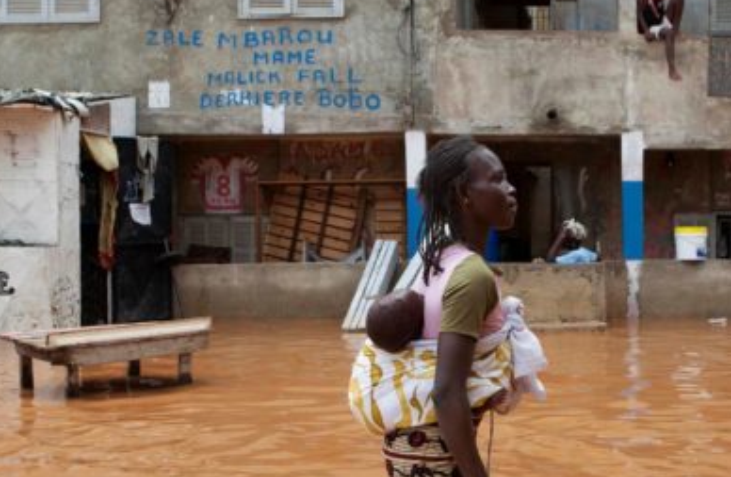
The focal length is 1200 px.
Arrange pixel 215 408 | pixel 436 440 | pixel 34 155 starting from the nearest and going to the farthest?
pixel 436 440 < pixel 215 408 < pixel 34 155

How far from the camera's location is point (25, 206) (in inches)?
543

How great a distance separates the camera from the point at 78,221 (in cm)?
1457

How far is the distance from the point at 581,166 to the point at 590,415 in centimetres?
1193

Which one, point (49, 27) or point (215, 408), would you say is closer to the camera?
point (215, 408)

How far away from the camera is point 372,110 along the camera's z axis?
17.2 m

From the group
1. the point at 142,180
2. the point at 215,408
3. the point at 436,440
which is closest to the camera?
the point at 436,440

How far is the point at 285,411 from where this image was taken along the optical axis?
25.6ft

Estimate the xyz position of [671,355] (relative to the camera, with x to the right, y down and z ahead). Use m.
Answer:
(2.82, 1.08, 10.85)

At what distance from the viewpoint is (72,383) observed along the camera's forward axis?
8747mm

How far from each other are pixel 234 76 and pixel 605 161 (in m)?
5.91

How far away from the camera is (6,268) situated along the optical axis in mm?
13431

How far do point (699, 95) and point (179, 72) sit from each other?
291 inches

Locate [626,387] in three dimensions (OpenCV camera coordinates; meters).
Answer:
(1.90, 1.09, 8.62)

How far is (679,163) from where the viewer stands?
18.5 metres

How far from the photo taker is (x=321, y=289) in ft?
53.1

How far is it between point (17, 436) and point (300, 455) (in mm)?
1836

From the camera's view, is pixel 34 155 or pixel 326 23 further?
pixel 326 23

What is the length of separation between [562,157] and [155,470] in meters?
13.8

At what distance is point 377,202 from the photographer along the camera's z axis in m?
18.6

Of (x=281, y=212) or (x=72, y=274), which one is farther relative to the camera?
(x=281, y=212)

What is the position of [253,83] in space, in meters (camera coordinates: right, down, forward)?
(-1.59, -2.20, 17.30)

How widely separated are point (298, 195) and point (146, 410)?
1091 centimetres
